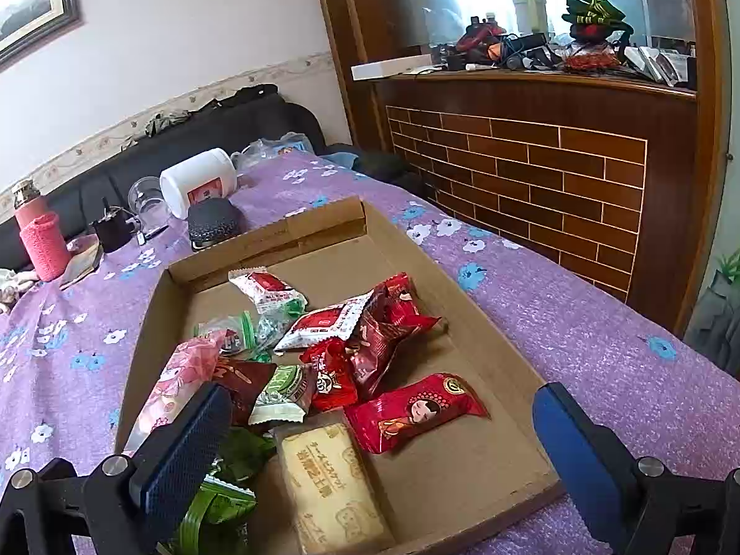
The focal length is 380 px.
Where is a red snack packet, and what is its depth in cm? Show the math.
Position in the image: (399, 414)
Edges: (353, 432), (471, 390)
Size in the image = sqrt((471 - 353)^2 + (432 - 390)^2) = 125 px
Actual size ≈ 6.1 cm
Distance from the camera = focal length * actual size / size in the image = 380 * 6.1 / 125 = 18.5 cm
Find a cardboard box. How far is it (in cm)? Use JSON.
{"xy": [472, 476], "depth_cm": 15.5}
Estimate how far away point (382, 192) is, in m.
0.441
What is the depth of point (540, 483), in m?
0.112
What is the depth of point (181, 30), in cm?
130.5
